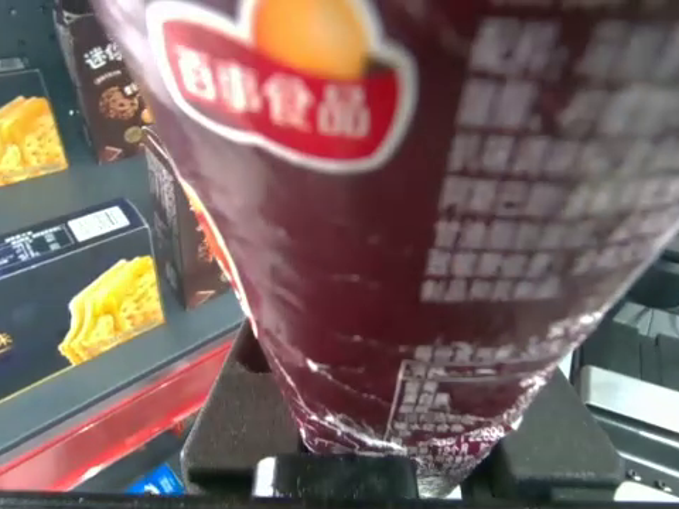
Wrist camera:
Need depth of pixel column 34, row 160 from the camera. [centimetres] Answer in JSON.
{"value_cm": 39.7}

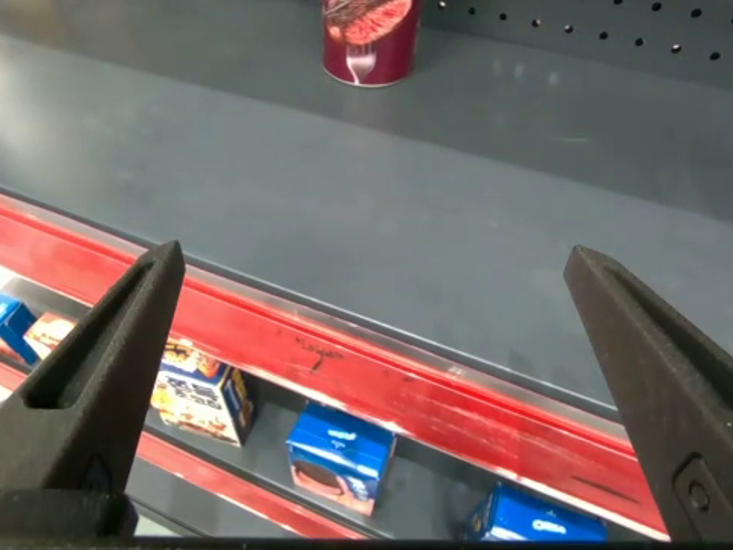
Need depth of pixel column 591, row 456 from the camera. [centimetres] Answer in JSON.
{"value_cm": 21.3}

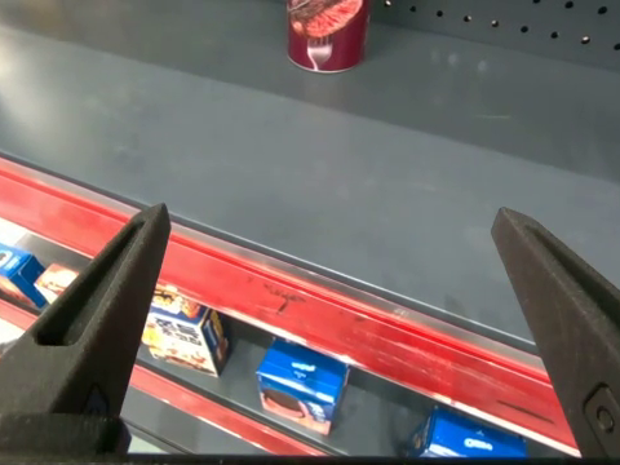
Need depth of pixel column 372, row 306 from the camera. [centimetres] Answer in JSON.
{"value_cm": 23.2}

